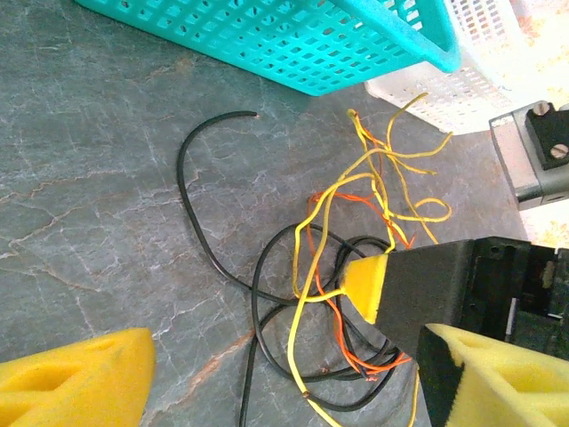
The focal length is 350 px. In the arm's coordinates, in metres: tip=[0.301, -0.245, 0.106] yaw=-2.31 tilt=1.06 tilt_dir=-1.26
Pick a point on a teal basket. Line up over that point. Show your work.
Teal basket: at (315, 46)
Spot straight below the gripper: (151, 353)
Gap right in the picture ≈ 0.053 m
Gap up in the picture ≈ 0.174 m
Picture right, in the arm's axes = (cos(yaw), sin(yaw)) = (cos(-2.31), sin(-2.31)) = (-0.674, -0.739)
Picture up, in the arm's axes = (-sin(yaw), cos(yaw)) = (0.739, -0.674)
Move = gap right × picture right + gap up × picture up = 0.053 × (-0.674, -0.739) + 0.174 × (0.739, -0.674) = (0.093, -0.156) m
Target = tip + move = (0.301, -0.245) + (0.093, -0.156) = (0.394, -0.401) m
Distance to move = √(0.093² + (-0.156)²) = 0.182 m
Already lined up (within 0.02 m)? 0.182 ≥ 0.02, so no
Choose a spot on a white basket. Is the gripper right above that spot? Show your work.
White basket: at (494, 84)
Spot straight below the gripper: (151, 353)
Gap right in the picture ≈ 0.216 m
Gap up in the picture ≈ 0.208 m
Picture right, in the arm's axes = (cos(yaw), sin(yaw)) = (cos(-2.31), sin(-2.31)) = (-0.674, -0.739)
Picture up, in the arm's axes = (-sin(yaw), cos(yaw)) = (0.739, -0.674)
Move = gap right × picture right + gap up × picture up = 0.216 × (-0.674, -0.739) + 0.208 × (0.739, -0.674) = (0.008, -0.300) m
Target = tip + move = (0.301, -0.245) + (0.008, -0.300) = (0.309, -0.545) m
Distance to move = √(0.008² + (-0.300)²) = 0.300 m
Lined up (within 0.02 m)? 0.300 ≥ 0.02, so no
